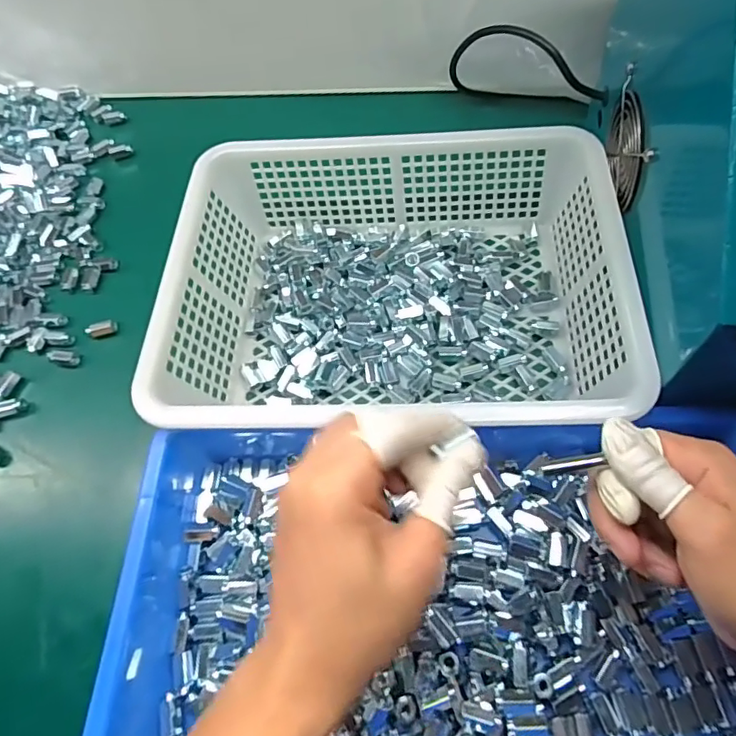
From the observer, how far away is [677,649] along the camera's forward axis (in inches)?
12.90

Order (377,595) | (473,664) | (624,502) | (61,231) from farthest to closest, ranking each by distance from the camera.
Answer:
(61,231) > (473,664) > (624,502) > (377,595)

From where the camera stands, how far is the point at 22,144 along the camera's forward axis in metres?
0.554

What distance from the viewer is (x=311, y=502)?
0.237m

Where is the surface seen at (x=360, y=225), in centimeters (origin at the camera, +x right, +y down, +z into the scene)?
(-0.6, -12.9, 47.2)

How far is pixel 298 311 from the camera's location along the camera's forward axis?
44.2 centimetres

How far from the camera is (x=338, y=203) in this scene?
1.504 ft

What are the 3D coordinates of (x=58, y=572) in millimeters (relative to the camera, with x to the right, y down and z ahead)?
(-205, 131, 406)

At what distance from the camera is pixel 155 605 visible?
36.4 cm

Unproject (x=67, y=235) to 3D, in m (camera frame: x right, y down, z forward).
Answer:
(-0.275, -0.126, 0.510)

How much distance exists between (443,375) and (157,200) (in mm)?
335

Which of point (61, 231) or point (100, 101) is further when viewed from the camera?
point (100, 101)

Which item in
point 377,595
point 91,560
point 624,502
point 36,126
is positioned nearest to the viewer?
point 377,595

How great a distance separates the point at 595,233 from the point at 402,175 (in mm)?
158

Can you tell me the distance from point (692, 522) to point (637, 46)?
1.084ft

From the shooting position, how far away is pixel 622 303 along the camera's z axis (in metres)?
0.336

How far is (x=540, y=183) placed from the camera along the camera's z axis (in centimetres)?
42.5

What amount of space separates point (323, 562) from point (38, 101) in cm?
60.7

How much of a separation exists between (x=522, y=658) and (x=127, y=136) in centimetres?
58.3

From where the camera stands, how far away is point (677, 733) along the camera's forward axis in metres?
0.315

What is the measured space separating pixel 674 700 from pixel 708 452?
15.6 centimetres

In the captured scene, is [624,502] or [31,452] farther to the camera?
[31,452]

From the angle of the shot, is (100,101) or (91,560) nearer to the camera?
(91,560)
